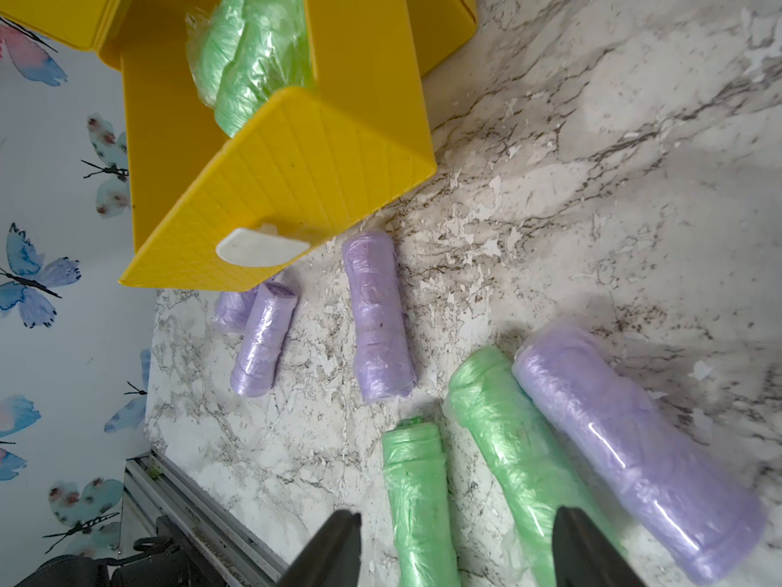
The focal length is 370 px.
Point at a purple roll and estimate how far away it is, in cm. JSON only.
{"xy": [707, 519], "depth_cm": 12.6}
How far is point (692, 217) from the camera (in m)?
0.161
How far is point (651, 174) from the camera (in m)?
0.172
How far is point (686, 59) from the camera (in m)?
0.166
